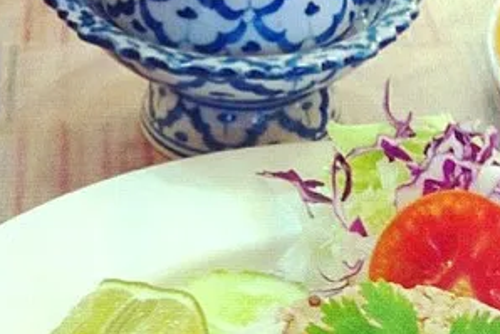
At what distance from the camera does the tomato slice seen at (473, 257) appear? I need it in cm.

50.8 cm.

